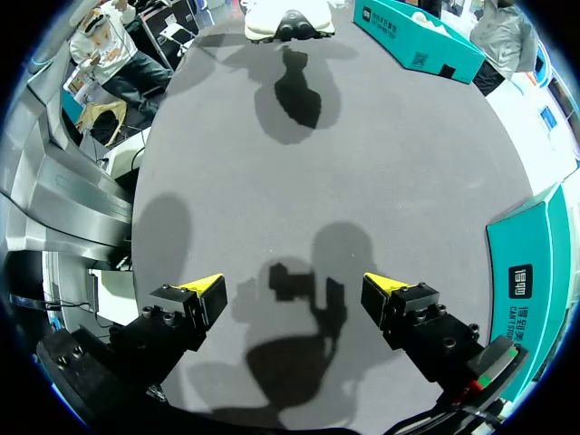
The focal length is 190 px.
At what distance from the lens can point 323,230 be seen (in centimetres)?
23.2

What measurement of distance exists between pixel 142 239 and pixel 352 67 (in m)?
0.533

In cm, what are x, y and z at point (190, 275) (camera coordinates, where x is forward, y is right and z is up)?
(22.6, -14.2, -9.3)

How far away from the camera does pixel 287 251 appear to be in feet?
0.748

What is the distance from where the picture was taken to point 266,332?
0.657ft

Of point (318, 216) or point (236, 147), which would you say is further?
point (236, 147)

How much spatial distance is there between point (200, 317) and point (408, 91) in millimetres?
470

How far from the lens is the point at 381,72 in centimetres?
31.6

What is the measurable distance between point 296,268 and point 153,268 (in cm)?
22.4

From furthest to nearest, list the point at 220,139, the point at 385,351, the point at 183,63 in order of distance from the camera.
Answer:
the point at 183,63, the point at 220,139, the point at 385,351

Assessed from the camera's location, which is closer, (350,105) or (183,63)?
(350,105)

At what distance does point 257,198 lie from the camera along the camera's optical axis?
25.1 centimetres

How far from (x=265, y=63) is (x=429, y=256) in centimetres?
49.0

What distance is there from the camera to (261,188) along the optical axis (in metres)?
0.254

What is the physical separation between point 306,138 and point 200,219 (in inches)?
7.64

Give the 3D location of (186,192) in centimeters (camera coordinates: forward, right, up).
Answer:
(26.3, -16.6, 2.5)

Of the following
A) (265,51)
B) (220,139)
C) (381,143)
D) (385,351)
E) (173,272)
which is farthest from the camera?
(265,51)

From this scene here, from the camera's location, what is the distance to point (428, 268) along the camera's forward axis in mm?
204

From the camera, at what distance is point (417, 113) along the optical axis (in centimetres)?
27.7

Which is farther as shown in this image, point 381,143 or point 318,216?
point 381,143

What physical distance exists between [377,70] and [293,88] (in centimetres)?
20.9

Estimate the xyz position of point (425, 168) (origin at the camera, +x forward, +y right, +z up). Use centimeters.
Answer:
(24.5, 20.6, 6.4)

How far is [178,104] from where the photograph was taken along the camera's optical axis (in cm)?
33.3
